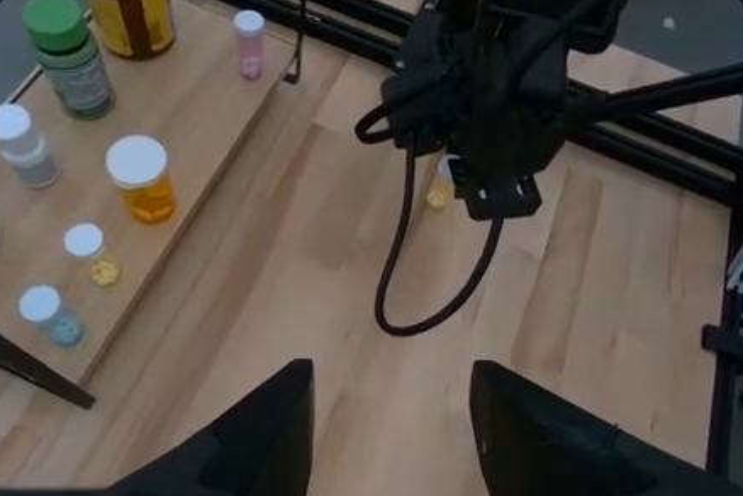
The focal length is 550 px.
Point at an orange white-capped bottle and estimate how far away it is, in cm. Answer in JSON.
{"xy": [138, 153], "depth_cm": 42.1}
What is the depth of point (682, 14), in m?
2.182
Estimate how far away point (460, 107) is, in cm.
40.2
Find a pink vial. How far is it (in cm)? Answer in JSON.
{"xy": [248, 19], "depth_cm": 49.9}
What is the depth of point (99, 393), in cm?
45.2
